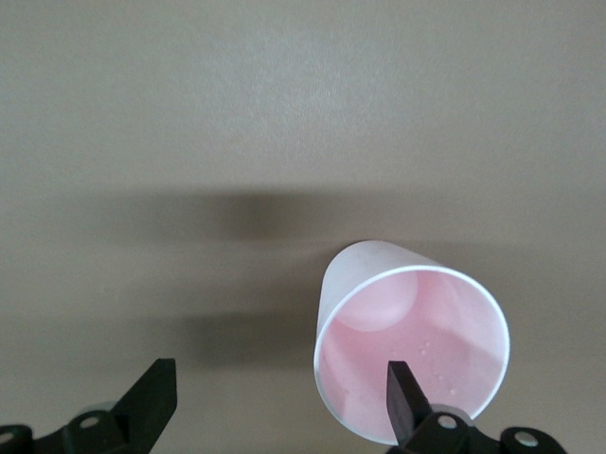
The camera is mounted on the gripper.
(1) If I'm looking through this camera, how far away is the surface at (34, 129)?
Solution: 7.5 inches
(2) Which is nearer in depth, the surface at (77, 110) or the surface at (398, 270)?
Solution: the surface at (398, 270)
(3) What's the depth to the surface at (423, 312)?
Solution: 8.0 inches
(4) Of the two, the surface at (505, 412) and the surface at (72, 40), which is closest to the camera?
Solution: the surface at (72, 40)
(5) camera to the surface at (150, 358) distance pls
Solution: 8.7 inches
